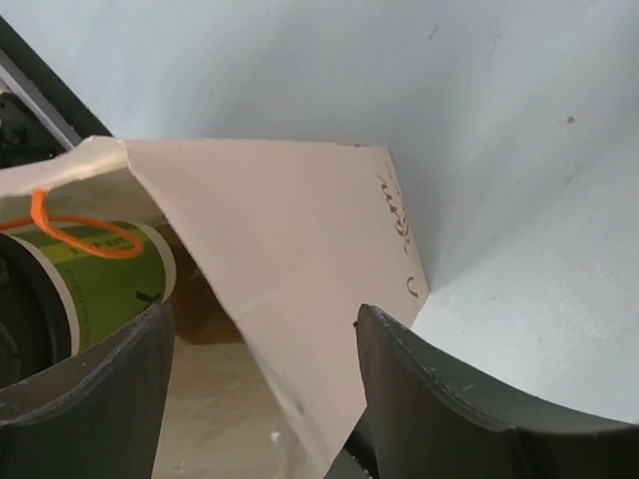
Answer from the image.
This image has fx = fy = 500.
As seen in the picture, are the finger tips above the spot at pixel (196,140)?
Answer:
No.
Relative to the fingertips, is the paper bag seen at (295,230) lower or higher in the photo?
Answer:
Higher.
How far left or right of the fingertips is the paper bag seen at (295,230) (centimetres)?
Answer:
1.2cm right.
